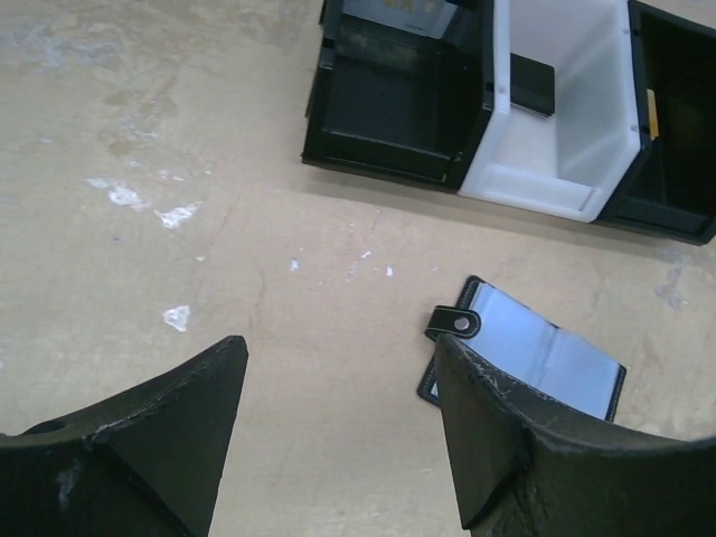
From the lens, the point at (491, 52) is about 30.3 cm away.
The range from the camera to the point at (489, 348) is 32.5 cm.
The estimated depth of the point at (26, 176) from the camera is 28.0 cm.
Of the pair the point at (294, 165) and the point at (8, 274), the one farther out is the point at (294, 165).
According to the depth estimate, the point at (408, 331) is 32.2 cm from the camera.
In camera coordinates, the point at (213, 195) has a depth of 30.9 cm.
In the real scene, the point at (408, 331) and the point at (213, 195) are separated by 17.2 cm, point to point.
